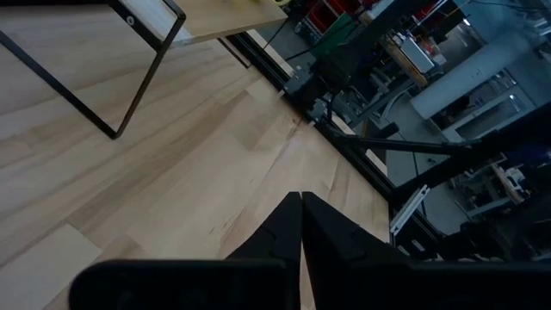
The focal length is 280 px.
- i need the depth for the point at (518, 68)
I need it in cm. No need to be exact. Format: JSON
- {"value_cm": 393}
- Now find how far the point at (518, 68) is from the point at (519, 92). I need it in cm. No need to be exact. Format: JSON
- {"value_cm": 34}
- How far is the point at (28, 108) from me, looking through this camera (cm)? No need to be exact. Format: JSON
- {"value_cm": 29}
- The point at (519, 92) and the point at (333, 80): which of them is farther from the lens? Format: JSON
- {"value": "point at (519, 92)"}
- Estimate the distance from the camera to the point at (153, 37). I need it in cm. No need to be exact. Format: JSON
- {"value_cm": 25}
